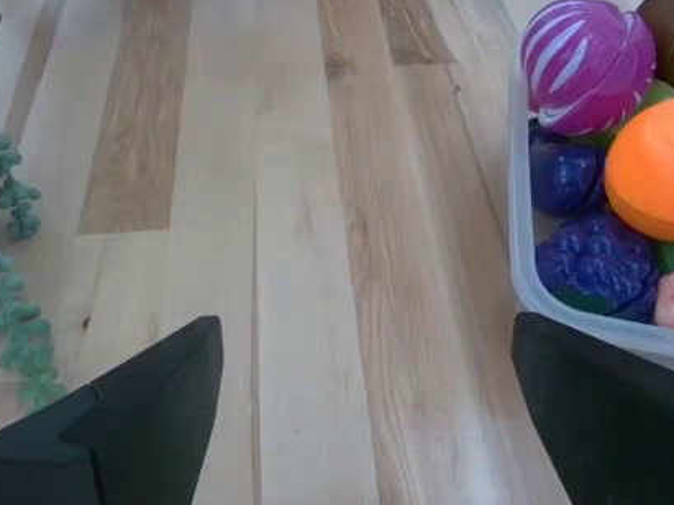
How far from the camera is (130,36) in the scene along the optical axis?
34.7 cm

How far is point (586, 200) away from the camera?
0.742ft

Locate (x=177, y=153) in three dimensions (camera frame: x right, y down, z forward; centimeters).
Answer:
(-8.8, -5.5, 29.0)

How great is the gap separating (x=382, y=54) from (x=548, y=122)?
5.79 inches

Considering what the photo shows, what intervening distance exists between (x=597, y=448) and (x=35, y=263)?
25.0 centimetres

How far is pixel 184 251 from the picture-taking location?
0.255 metres

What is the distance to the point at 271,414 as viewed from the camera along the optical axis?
214mm

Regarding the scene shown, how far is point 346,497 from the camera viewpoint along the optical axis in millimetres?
199

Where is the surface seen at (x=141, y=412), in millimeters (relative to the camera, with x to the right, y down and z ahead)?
(-26, 21, 69)

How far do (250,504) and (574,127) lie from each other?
0.196 metres

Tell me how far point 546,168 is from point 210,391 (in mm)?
189

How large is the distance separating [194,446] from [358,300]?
159 millimetres

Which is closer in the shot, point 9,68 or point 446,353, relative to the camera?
point 446,353

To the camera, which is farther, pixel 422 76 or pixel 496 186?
pixel 422 76

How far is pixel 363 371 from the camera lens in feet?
0.739

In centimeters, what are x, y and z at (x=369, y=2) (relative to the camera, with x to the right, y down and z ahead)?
(2.3, -17.6, 37.2)

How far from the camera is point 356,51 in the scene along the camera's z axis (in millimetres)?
342

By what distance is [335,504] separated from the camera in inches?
7.76

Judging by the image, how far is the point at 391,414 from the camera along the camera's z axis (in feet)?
0.708

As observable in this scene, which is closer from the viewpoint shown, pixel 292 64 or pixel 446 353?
pixel 446 353

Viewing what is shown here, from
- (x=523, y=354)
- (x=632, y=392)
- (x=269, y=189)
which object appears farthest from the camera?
(x=269, y=189)

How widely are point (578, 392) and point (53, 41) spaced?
37.9cm

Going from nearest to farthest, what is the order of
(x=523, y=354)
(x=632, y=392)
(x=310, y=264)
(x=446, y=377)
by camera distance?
(x=632, y=392) → (x=523, y=354) → (x=446, y=377) → (x=310, y=264)
